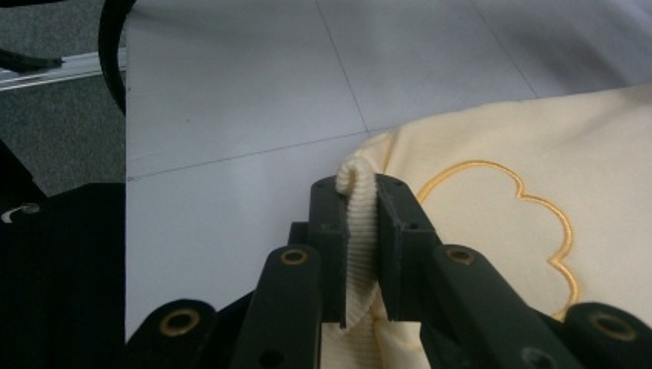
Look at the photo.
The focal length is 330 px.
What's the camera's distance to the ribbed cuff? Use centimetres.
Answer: About 9.2 centimeters
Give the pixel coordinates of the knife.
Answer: Not in the image
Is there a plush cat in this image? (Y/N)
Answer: N
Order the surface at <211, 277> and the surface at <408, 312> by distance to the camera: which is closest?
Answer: The surface at <408, 312>
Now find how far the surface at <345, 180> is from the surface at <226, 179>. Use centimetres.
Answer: About 6.6 centimeters
